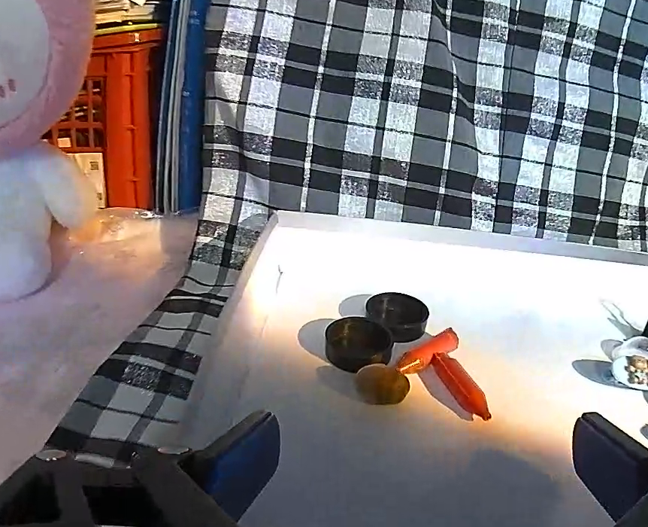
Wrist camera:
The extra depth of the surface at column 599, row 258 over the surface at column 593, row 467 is 22 centimetres.
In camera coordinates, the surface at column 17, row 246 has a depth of 31 centimetres.
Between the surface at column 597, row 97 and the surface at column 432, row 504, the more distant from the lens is the surface at column 597, row 97.
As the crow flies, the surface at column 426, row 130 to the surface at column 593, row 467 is 26 centimetres.
